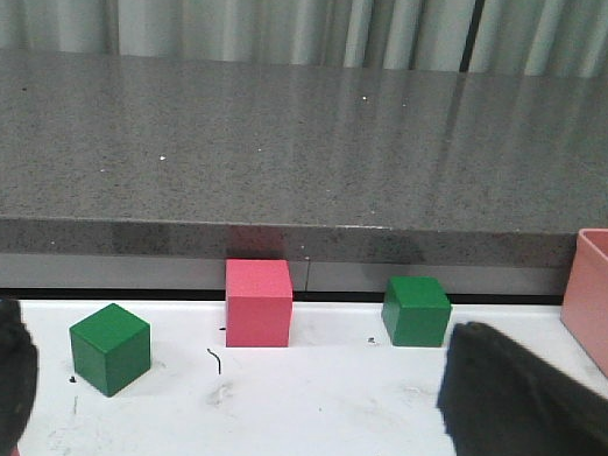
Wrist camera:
* **the larger pink cube located at [257, 283] breadth:** 2 in
* **distance from the pink bin located at [594, 295] to the larger pink cube located at [257, 283]:** 12 in
* **the pink bin located at [594, 295] camera range:** 21 in
